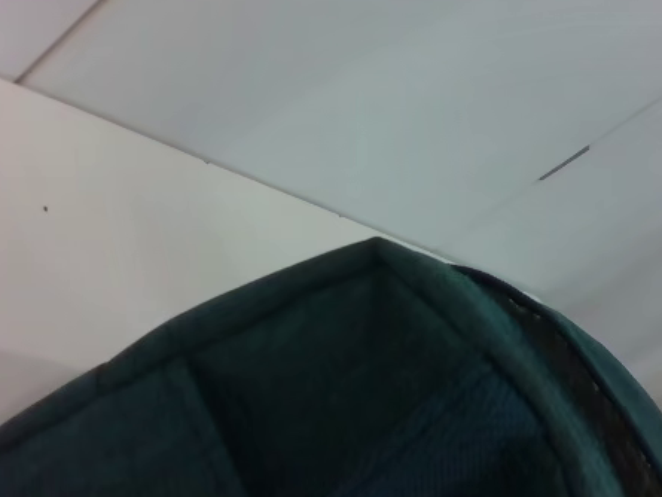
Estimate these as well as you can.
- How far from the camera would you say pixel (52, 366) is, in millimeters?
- Pixel (52, 366) sits about 340 mm away.
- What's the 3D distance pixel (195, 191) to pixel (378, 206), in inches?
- I get 6.7 in.
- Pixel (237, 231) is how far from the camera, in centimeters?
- Close to 49.8 cm.
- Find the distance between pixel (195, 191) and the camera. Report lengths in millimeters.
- About 485 mm.
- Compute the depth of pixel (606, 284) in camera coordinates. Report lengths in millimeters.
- It's about 951 mm away.
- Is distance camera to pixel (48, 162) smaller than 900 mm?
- yes
